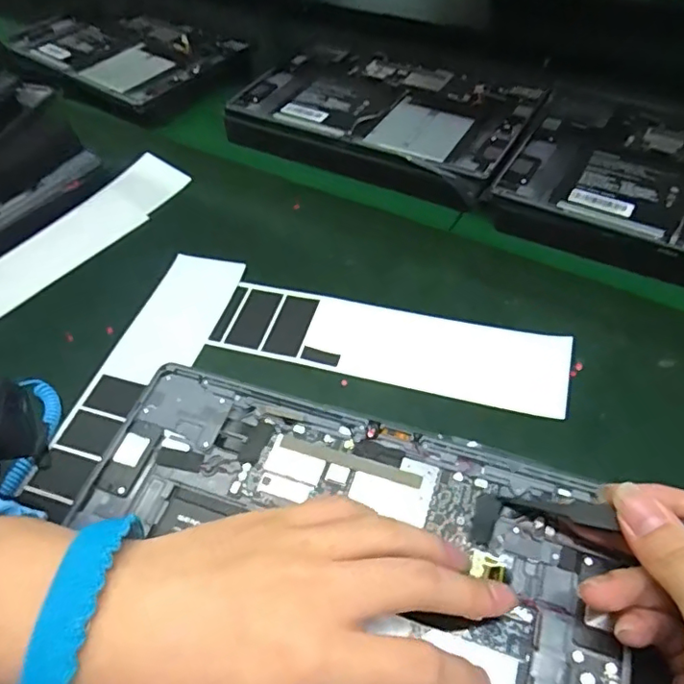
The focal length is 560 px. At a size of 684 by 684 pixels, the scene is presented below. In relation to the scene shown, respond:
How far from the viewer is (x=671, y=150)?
0.439 m

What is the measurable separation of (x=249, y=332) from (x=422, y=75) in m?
0.330

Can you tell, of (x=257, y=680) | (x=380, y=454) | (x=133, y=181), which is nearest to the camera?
(x=257, y=680)

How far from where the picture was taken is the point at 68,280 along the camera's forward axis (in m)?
0.414

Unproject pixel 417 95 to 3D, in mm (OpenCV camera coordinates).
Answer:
(69, -227, 517)

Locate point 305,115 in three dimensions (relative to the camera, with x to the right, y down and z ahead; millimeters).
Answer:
(-33, -203, 504)

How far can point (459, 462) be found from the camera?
279 mm

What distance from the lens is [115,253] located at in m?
0.430

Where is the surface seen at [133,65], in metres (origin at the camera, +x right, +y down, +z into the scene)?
(-0.216, -0.286, 0.581)

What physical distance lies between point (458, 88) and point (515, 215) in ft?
0.584

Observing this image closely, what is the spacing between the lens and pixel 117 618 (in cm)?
19.2

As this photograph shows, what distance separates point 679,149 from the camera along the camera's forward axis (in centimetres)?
43.8

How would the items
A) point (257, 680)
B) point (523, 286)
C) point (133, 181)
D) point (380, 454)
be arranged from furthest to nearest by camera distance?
point (133, 181) → point (523, 286) → point (380, 454) → point (257, 680)

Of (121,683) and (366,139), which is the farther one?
(366,139)

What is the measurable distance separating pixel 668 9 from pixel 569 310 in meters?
0.475

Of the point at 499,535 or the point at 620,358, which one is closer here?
the point at 499,535

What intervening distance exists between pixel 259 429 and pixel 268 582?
0.366 feet

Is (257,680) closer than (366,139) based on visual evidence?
Yes

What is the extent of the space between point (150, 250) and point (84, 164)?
0.347ft

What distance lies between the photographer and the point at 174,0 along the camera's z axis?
82.6 cm

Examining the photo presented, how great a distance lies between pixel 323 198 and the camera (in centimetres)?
44.4

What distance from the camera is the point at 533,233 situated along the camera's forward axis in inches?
16.20

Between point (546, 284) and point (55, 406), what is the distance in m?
0.324
